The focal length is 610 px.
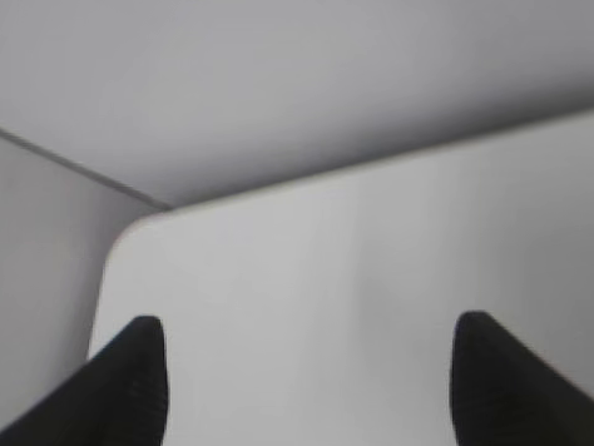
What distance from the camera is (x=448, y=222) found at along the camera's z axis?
0.291 meters

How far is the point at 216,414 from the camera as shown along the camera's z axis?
341 millimetres

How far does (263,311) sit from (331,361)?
52mm

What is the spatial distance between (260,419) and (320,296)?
0.069 metres

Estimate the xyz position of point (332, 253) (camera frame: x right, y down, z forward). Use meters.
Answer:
(0.019, 0.016, 0.325)

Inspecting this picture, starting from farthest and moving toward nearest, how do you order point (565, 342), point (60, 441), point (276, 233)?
point (276, 233) > point (565, 342) > point (60, 441)

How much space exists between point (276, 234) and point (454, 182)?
4.24 inches

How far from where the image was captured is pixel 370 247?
0.312 m

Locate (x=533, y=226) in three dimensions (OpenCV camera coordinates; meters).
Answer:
(0.101, 0.001, 0.267)

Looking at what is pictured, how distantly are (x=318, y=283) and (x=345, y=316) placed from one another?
24 millimetres

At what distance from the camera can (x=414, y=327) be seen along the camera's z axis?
28.6 cm

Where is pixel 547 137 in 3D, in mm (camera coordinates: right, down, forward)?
(111, -38, 274)

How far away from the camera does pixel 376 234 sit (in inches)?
12.30

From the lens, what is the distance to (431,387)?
0.274 meters

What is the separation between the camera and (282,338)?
0.329 meters

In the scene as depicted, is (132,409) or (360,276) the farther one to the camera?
(360,276)

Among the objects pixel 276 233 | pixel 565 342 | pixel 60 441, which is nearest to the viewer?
pixel 60 441

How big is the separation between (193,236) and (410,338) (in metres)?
0.166

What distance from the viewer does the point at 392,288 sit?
298 millimetres

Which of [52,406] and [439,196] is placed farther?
[439,196]

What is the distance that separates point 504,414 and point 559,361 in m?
0.169

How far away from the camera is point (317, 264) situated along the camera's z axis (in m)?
0.328

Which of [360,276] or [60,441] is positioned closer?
[60,441]
